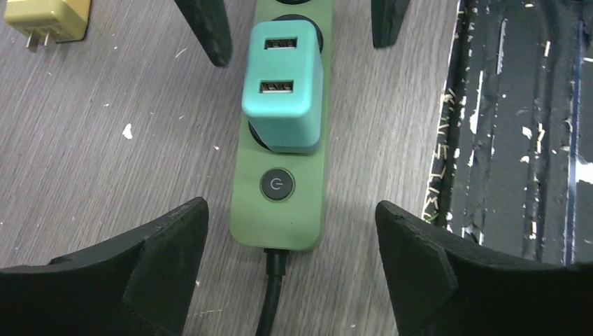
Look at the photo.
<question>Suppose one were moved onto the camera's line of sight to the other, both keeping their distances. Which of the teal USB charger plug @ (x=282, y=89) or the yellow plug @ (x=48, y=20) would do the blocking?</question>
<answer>the teal USB charger plug</answer>
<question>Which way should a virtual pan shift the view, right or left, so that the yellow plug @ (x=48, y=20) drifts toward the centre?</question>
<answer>left</answer>
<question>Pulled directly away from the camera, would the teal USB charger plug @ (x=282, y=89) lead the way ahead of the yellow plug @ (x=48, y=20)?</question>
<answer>no</answer>
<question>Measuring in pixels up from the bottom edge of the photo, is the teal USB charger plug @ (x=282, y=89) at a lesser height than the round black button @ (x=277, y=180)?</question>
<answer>no</answer>
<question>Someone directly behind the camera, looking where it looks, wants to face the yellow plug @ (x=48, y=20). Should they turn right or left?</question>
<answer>left</answer>
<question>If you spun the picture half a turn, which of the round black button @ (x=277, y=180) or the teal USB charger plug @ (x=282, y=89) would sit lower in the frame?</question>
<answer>the teal USB charger plug</answer>
